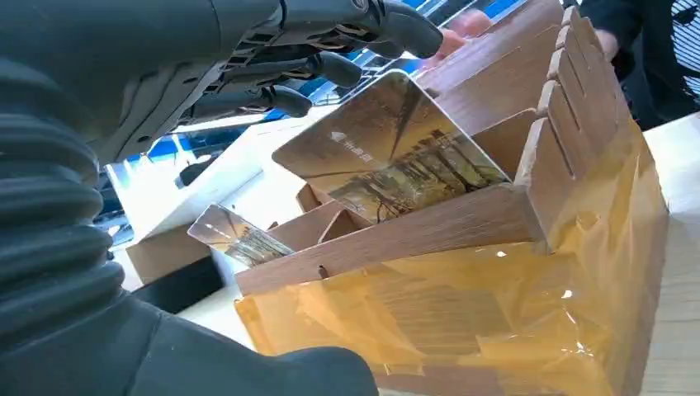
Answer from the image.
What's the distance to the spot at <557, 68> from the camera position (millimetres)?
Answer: Maybe 107 mm.
